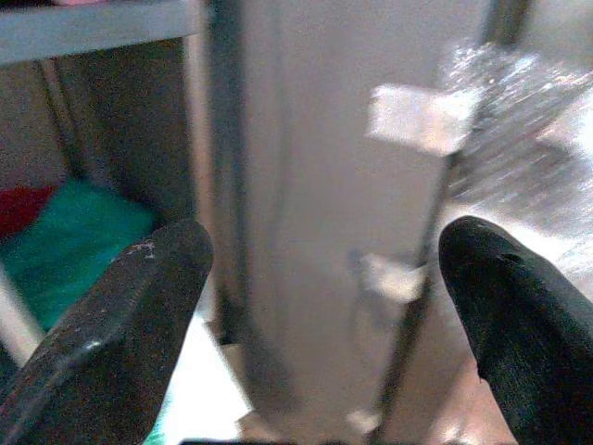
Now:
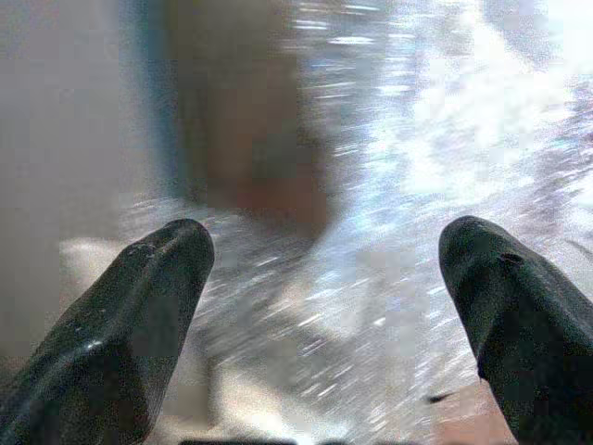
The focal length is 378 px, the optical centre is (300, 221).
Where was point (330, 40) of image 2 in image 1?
out of view
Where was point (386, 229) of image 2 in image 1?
out of view
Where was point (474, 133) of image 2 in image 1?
out of view
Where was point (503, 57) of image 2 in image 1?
out of view
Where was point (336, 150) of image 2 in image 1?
out of view
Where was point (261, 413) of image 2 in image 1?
hidden
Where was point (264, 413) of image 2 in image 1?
hidden
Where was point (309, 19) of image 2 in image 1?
out of view
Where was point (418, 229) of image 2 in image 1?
out of view
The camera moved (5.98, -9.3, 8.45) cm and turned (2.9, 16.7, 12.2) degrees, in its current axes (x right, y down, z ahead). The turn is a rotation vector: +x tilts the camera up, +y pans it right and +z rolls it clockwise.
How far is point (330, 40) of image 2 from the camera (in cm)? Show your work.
Same point in image 1: out of view, so can't triangulate
Estimated depth ≈ 9.5 cm
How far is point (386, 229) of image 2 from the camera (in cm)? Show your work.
Same point in image 1: out of view, so can't triangulate
Estimated depth ≈ 12.3 cm
